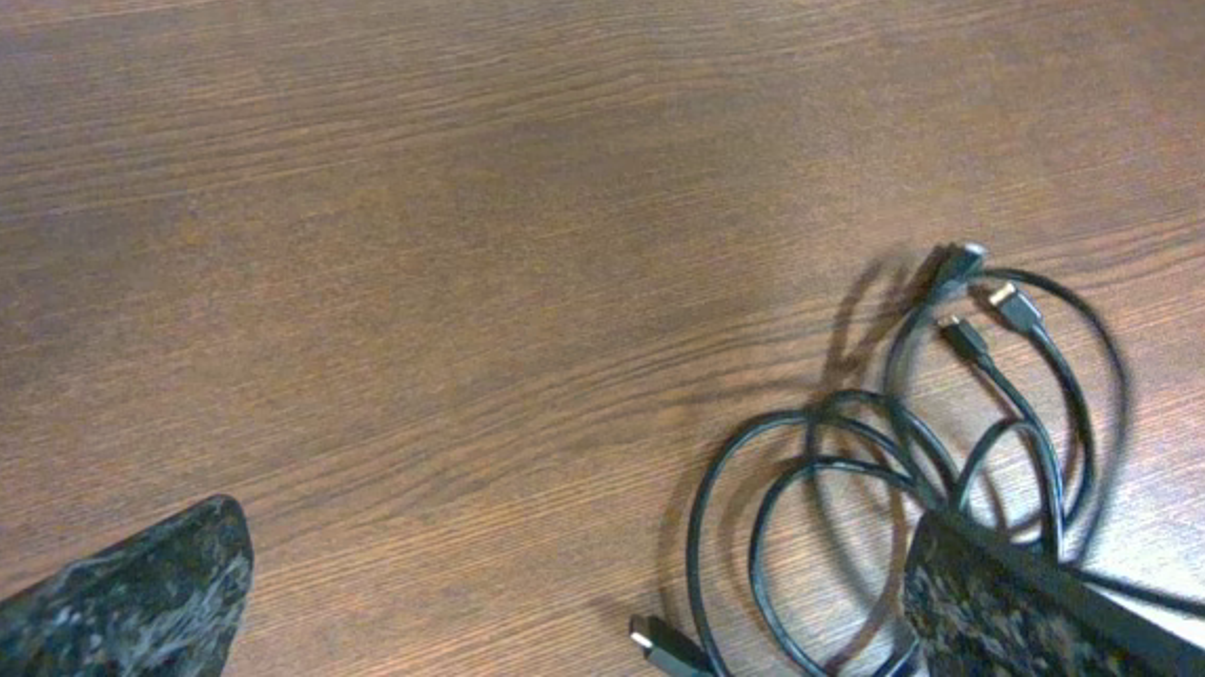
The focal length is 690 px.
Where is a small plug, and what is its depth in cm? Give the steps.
Pixel: (1008, 299)
Endpoints: (1001, 289), (1032, 331)
Size in pixels = √((1032 − 1001)² + (331 − 289)²) = 52 px
True size ≈ 2.8 cm
Distance from the camera = focal length × true size / size in pixels = 690 × 2.8 / 52 = 37.2 cm
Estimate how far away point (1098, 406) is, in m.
0.358
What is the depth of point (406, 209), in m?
0.336
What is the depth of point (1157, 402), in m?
0.364
